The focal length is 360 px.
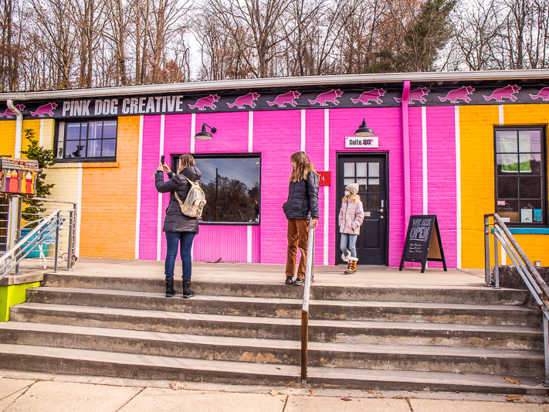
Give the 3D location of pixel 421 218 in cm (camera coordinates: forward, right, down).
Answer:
(683, 277, 23)

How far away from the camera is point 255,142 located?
7817 millimetres

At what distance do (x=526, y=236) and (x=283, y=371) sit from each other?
593cm

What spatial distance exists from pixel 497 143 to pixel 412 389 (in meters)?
5.85

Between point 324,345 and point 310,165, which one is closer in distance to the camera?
point 324,345

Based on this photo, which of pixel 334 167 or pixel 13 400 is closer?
pixel 13 400

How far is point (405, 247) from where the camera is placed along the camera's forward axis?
6.84 meters

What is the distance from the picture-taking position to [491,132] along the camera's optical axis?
7206mm

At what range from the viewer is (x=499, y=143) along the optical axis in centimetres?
729

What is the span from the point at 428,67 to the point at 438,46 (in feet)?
3.81

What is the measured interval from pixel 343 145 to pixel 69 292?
5515mm

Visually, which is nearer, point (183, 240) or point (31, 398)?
point (31, 398)

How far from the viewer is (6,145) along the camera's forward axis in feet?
28.2

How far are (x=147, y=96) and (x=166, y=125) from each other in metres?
0.79

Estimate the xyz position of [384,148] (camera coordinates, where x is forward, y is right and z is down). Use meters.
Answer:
(7.43, 2.27, -1.19)

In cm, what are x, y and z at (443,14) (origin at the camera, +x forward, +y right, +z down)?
(1417, 663, -751)

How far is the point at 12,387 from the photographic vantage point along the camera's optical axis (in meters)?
3.53

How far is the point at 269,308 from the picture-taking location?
4.39m

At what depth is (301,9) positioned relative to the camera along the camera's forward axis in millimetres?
15506

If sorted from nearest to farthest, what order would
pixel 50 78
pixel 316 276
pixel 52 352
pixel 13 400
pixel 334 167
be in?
1. pixel 13 400
2. pixel 52 352
3. pixel 316 276
4. pixel 334 167
5. pixel 50 78

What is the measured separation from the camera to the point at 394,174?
24.1 feet

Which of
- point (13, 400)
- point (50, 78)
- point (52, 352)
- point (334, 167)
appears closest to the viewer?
point (13, 400)

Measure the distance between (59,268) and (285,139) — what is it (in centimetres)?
480
